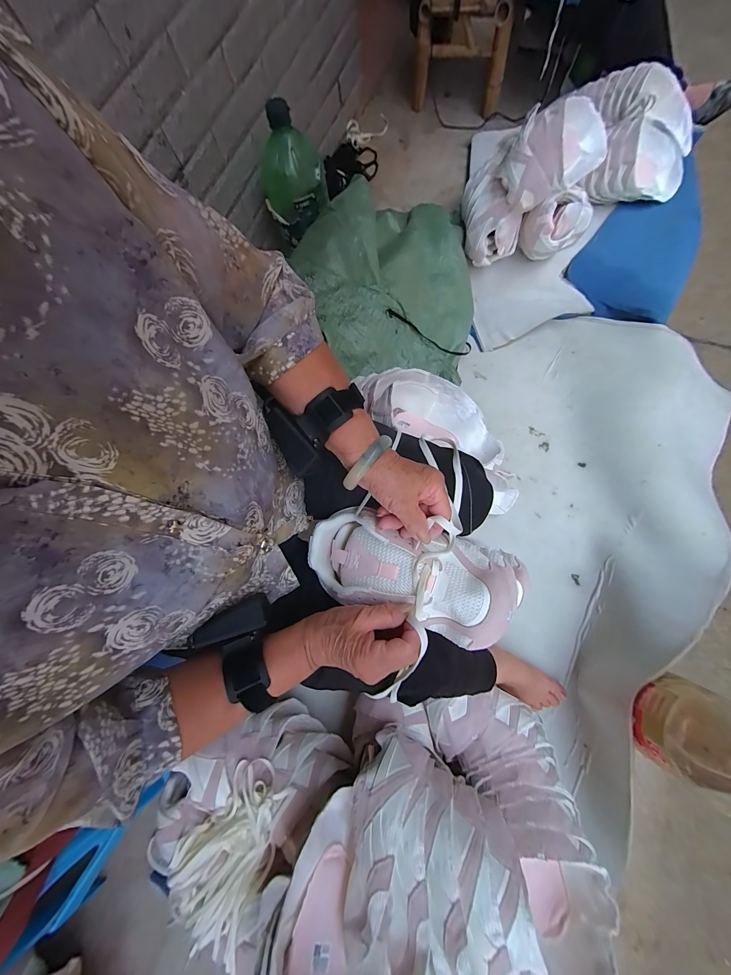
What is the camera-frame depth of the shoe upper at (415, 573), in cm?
36.5
